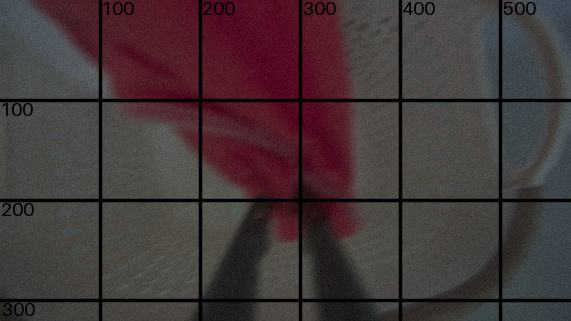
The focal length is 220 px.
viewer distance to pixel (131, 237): 19.3 cm
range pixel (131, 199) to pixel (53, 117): 9.6 cm
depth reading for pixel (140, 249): 18.7 cm
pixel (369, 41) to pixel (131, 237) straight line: 26.3 cm
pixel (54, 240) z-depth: 14.4 cm
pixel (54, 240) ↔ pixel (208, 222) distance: 12.1 cm
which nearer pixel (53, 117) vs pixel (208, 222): Pixel (53, 117)
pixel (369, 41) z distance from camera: 16.3 cm
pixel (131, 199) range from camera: 21.4 cm
